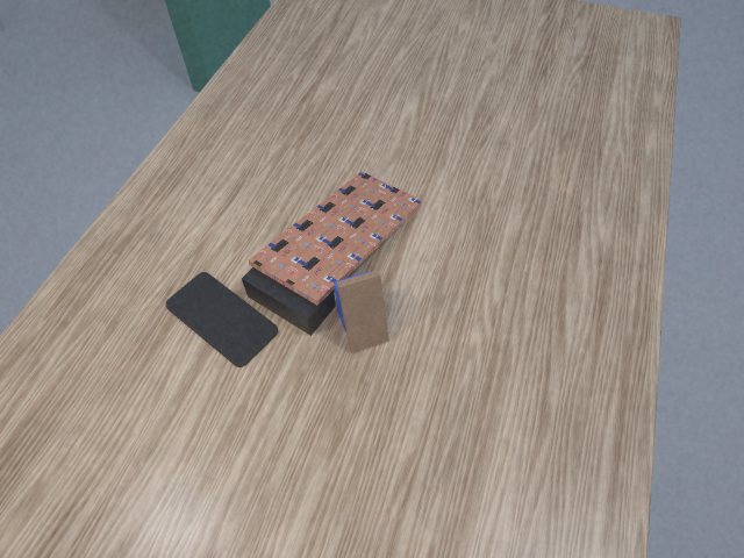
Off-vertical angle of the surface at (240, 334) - 90°
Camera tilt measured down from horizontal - 55°
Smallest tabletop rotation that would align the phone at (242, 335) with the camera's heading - 50°
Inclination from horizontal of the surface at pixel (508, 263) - 0°
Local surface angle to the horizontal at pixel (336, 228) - 11°
